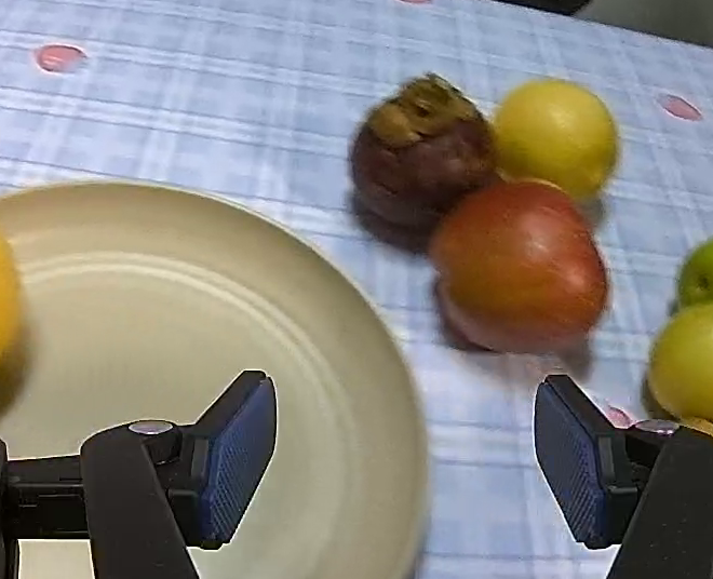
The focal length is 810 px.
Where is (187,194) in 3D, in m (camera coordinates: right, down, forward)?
(-0.061, -0.033, 0.285)

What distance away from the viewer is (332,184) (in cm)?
34.5

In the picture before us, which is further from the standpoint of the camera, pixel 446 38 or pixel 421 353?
pixel 446 38

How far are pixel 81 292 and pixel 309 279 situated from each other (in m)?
0.082

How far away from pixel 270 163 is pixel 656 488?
281 millimetres

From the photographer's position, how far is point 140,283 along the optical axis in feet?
0.923

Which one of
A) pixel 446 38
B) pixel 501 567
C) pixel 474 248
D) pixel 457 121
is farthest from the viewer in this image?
pixel 446 38

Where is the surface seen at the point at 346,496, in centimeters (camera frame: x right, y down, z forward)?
(-0.4, 6.3, 24.1)

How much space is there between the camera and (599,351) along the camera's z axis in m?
0.308

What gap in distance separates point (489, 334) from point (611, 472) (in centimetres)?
17.4

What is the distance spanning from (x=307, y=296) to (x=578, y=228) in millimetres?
96

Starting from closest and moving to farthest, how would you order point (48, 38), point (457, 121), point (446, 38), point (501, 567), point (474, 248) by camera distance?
1. point (501, 567)
2. point (474, 248)
3. point (457, 121)
4. point (48, 38)
5. point (446, 38)

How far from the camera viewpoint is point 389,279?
31.5 cm

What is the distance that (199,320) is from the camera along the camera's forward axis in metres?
0.276

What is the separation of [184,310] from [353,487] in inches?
3.43

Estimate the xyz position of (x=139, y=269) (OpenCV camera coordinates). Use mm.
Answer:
(-79, -6, 285)

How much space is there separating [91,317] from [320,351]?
81 millimetres

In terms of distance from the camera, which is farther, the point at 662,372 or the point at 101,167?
the point at 101,167

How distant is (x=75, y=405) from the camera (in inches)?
9.76

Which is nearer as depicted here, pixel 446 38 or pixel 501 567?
pixel 501 567

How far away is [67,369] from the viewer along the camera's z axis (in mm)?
255

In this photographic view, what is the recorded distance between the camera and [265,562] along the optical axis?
0.226 meters

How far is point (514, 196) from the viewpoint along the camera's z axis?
273mm
